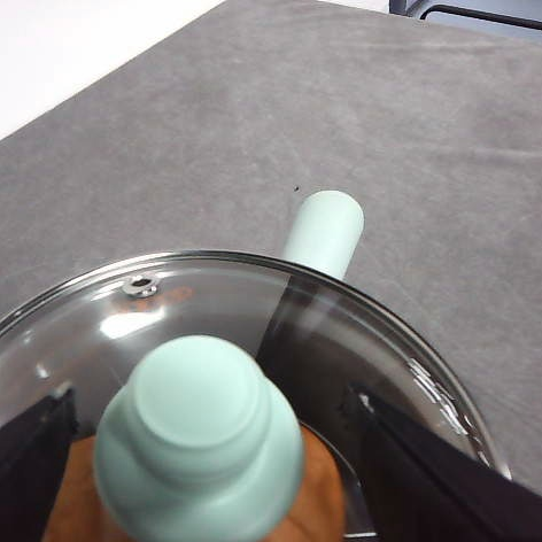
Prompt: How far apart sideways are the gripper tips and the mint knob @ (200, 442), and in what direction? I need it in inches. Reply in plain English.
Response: 0.1 inches left, roughly.

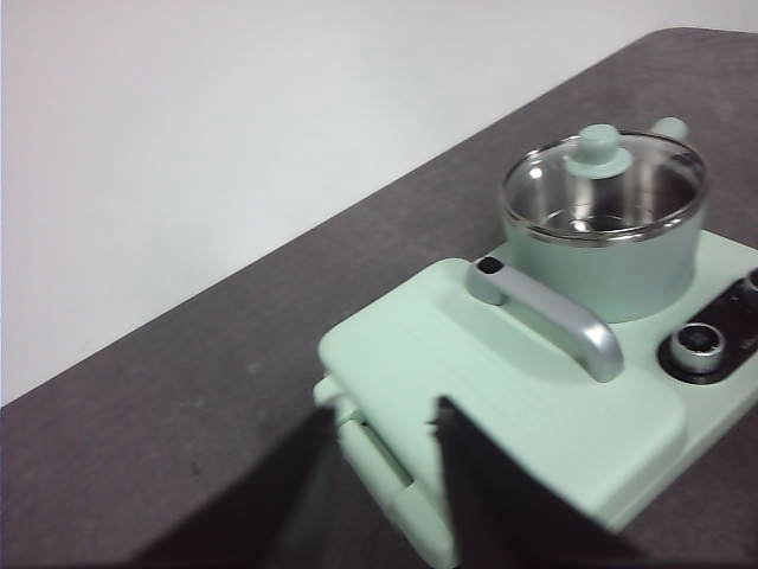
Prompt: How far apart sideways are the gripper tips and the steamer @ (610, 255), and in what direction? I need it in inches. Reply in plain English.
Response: 6.3 inches right, roughly.

